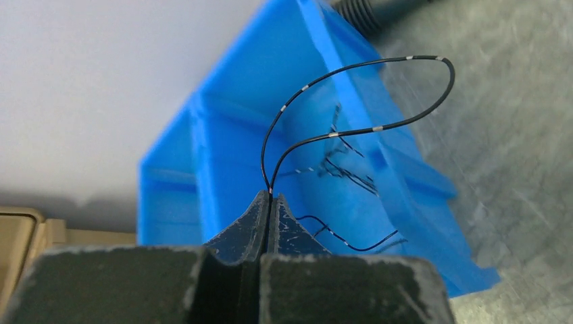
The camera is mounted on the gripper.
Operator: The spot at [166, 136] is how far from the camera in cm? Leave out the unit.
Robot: 33.8
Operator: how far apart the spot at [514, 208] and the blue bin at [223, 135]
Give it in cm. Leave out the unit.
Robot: 23.6
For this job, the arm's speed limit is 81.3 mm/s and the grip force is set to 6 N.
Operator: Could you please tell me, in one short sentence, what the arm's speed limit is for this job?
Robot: The arm's speed limit is 81.3 mm/s.
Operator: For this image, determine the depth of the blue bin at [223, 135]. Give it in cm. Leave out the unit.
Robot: 28.2
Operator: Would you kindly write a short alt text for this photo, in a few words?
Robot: Gripper holding a black cable over a blue bin
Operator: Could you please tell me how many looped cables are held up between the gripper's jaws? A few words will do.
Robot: One looped cable
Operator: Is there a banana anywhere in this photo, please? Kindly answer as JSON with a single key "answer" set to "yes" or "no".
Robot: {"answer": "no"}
